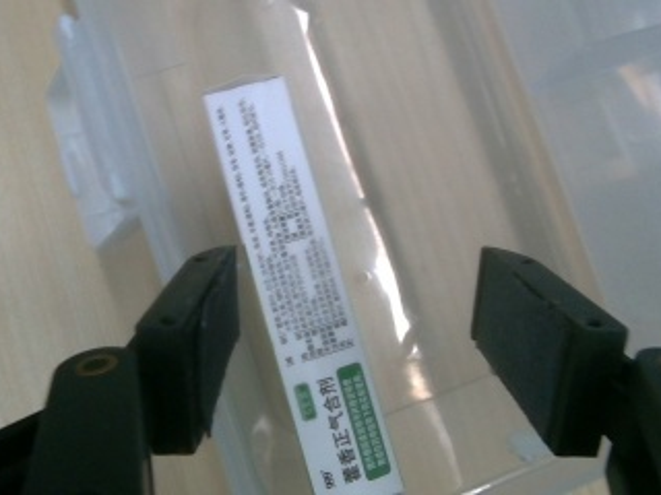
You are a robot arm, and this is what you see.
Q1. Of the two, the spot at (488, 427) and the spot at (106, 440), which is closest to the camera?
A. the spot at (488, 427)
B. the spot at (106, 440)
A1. B.

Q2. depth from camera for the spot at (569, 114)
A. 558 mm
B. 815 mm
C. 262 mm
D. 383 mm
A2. C.

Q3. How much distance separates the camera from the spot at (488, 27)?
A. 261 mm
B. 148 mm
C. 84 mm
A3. A.

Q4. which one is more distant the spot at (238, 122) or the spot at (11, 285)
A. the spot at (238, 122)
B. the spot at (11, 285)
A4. B.

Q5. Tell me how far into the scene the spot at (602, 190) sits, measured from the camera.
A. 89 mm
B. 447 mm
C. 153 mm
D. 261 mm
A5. D.

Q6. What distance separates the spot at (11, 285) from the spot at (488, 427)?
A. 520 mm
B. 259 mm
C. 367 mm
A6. B.

